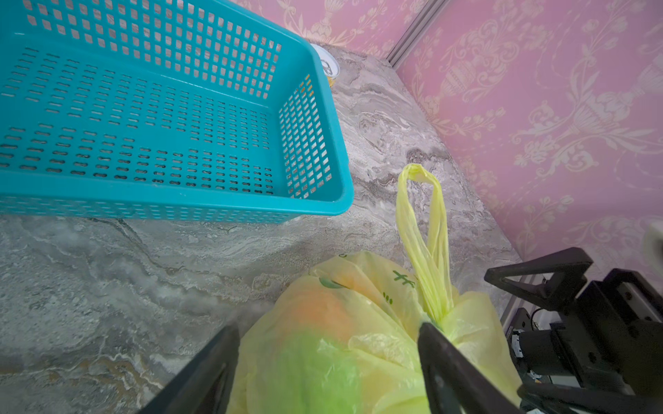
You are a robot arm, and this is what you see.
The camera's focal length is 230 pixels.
[request] 100mm: is the point at (133, 186) farther than that from the camera? Answer in JSON.
[reply] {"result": true}
[request] Give me the depth of the point at (526, 272). In mm, please. Answer in JSON.
[reply] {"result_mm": 217}
[request] Need to know if the point at (605, 234) is further from the camera than the point at (374, 273). Answer in JSON.
[reply] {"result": true}
[request] depth from camera for the point at (405, 96)
In mm, please. Answer in JSON.
[reply] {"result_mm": 712}
[request] i need the depth for the point at (104, 53)
In mm, please. Answer in JSON.
[reply] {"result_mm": 274}
[request] The point at (186, 197) — depth (mm)? Answer in JSON.
[reply] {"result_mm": 157}
